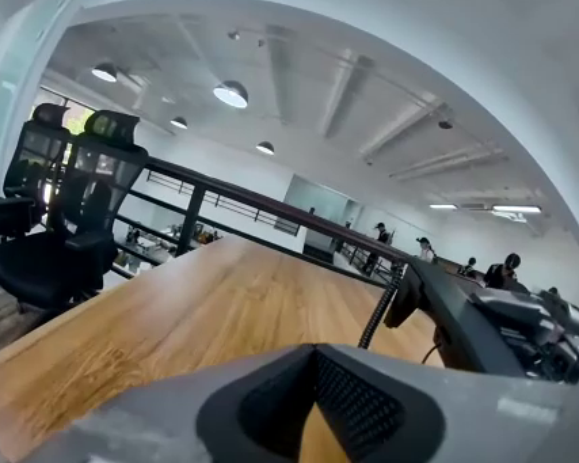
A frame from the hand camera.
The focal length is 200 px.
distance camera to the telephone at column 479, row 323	12.7 centimeters.
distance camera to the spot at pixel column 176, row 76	382.2 centimeters.
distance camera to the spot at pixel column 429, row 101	230.8 centimeters.
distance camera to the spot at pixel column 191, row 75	381.8 centimeters.
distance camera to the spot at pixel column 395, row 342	50.6 centimeters.
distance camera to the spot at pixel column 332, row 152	552.7 centimeters.
